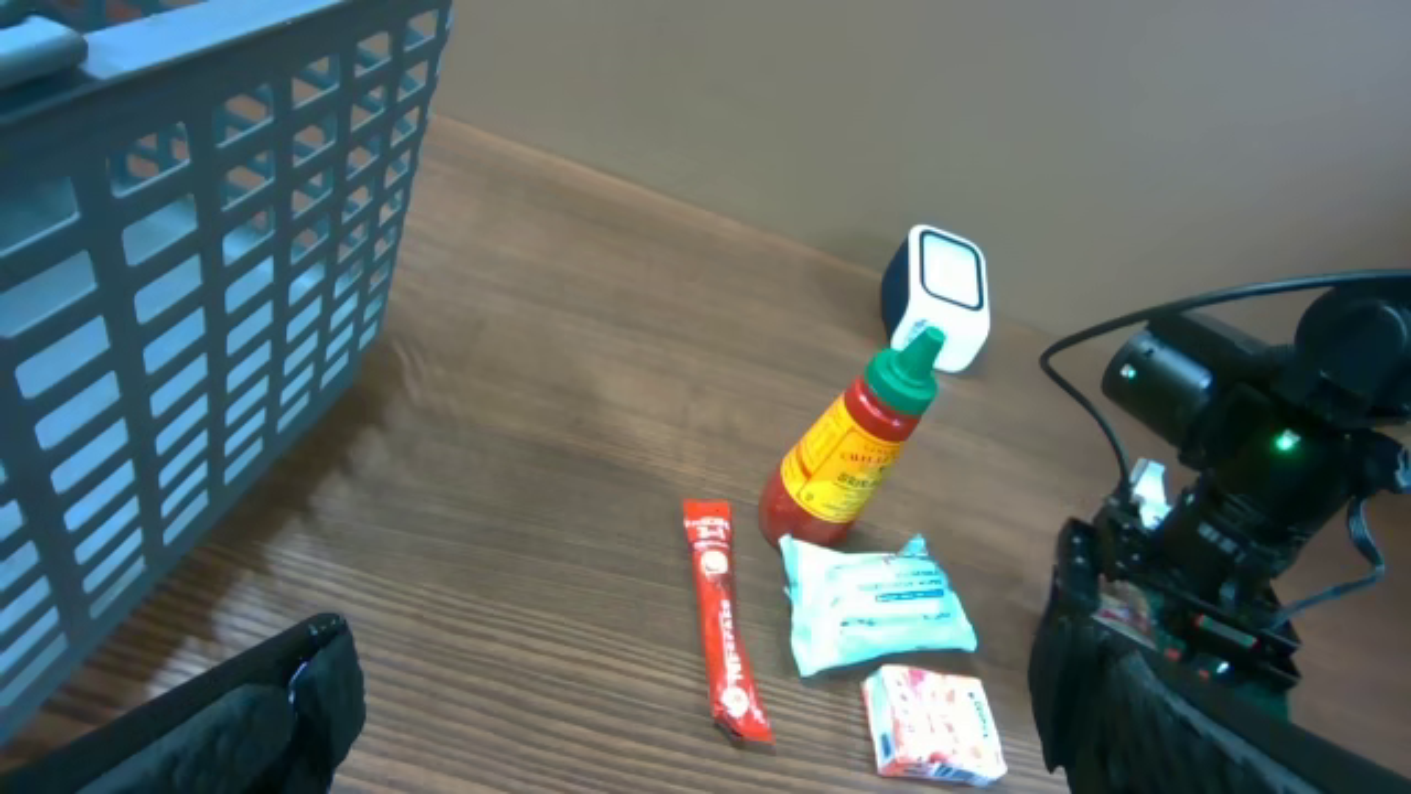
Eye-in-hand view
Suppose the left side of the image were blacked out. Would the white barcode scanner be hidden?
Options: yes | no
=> no
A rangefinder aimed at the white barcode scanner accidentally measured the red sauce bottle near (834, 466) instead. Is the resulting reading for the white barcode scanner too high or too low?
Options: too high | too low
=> too low
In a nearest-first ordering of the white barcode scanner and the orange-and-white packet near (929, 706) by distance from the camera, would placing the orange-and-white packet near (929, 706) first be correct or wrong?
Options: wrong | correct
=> correct
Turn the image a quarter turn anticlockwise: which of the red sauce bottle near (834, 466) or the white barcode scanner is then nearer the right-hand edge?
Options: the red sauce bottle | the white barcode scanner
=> the red sauce bottle
